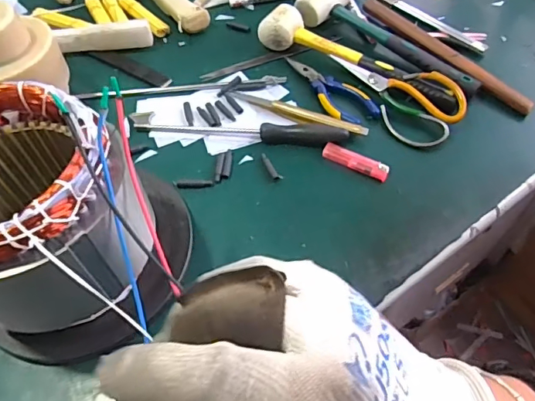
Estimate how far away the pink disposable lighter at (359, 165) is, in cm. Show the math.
Edge pixels: (323, 148), (388, 175)
Real span parallel to the image plane ~ 8.1 cm
Span in the image = sqrt((388 - 323)**2 + (175 - 148)**2) = 70 px
Focal length ~ 470 px
Depth = focal length * real span / span in the image = 470 * 8.1 / 70 = 54.4 cm
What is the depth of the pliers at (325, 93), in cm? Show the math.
Edge pixels: (290, 66), (378, 106)
Real span parallel to the image plane ~ 12.6 cm
Span in the image = sqrt((378 - 290)**2 + (106 - 66)**2) = 97 px
Depth = focal length * real span / span in the image = 470 * 12.6 / 97 = 61.1 cm
